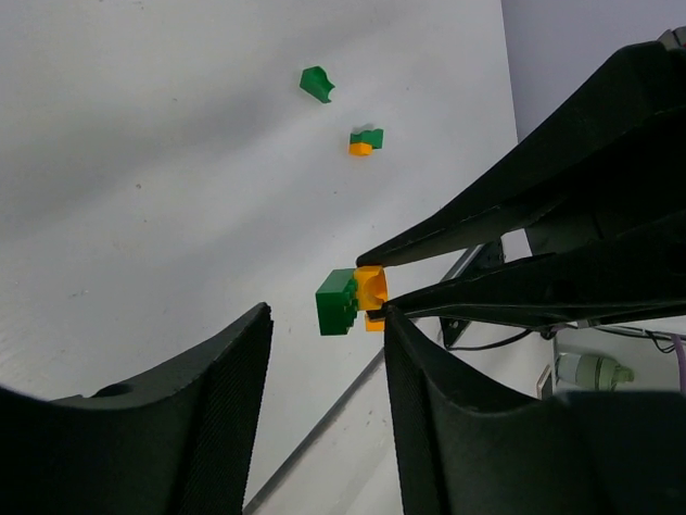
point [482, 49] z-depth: 591 millimetres
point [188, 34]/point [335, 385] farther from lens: point [335, 385]
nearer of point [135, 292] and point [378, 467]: point [135, 292]
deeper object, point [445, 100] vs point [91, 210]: point [445, 100]
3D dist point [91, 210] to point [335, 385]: 284 millimetres
